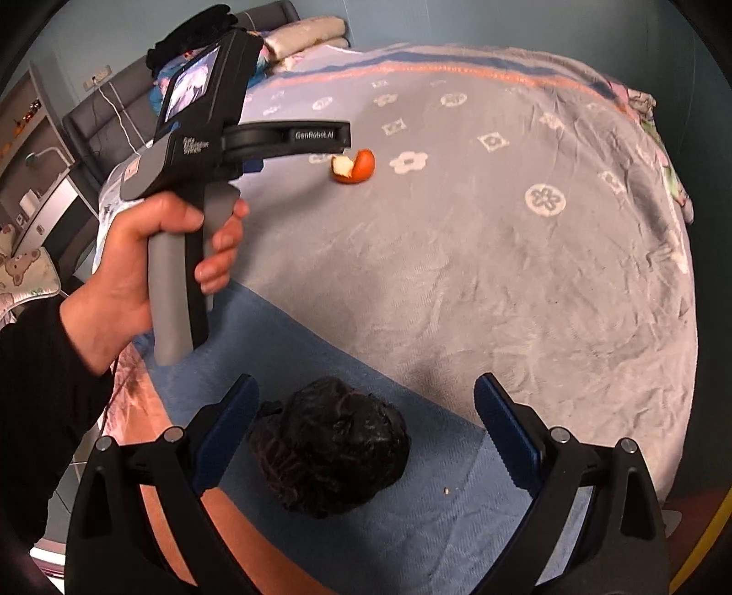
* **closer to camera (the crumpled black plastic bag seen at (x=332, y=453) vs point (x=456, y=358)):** The crumpled black plastic bag seen at (x=332, y=453).
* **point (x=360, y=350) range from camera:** 18.1 centimetres.
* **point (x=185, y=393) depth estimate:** 18.3 centimetres.
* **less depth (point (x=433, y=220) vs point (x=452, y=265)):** Point (x=452, y=265).
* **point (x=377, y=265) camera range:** 22.1 centimetres.
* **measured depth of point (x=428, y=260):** 21.4 centimetres.
